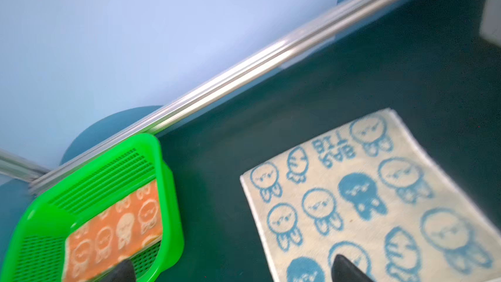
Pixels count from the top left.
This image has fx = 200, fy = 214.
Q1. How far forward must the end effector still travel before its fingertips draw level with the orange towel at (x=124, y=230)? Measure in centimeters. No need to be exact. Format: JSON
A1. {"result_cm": 22}

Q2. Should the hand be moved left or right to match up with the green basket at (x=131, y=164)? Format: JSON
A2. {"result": "left"}

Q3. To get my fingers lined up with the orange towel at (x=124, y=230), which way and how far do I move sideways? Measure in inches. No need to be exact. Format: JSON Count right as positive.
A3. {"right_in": -8}

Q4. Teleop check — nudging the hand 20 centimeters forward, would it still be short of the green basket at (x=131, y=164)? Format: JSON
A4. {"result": true}

